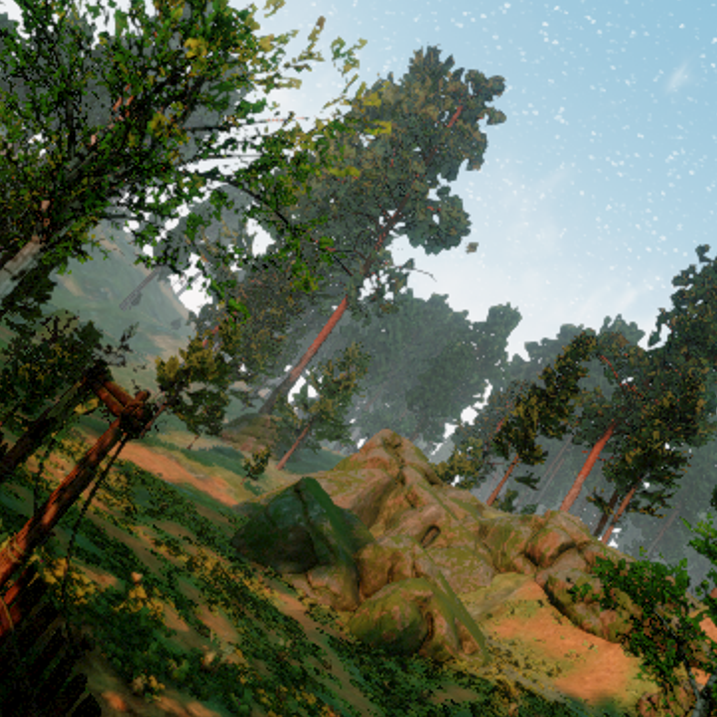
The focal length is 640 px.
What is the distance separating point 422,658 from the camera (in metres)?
28.2

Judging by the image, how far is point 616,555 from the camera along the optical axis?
38305 mm

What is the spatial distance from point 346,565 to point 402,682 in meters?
7.53

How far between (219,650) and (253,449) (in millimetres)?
60779

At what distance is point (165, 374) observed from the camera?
46.9 meters

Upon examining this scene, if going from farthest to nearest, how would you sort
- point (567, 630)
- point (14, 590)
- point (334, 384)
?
point (334, 384), point (567, 630), point (14, 590)

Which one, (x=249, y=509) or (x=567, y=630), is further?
(x=249, y=509)

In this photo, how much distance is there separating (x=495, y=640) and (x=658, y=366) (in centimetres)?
4371

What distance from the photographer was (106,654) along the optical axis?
10.6 meters

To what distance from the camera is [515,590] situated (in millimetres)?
37547

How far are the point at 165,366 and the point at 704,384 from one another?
4148cm

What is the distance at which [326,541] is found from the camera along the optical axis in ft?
106

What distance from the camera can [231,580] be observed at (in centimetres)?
2429

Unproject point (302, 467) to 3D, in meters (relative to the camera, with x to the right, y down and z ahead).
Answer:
(-6.97, 13.00, 76.49)

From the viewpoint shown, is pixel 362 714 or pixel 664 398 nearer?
pixel 362 714

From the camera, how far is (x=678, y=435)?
163ft

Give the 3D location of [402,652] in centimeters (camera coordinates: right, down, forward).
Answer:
(174, 1253, 2788)

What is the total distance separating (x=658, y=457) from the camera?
157ft

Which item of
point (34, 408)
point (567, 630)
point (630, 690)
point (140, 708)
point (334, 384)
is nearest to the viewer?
point (140, 708)

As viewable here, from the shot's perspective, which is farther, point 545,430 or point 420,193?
point 420,193

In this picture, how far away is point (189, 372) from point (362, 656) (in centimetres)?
2698

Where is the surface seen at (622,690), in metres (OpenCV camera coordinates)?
(11.90, 15.08, 30.52)

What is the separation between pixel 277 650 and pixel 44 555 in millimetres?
9342
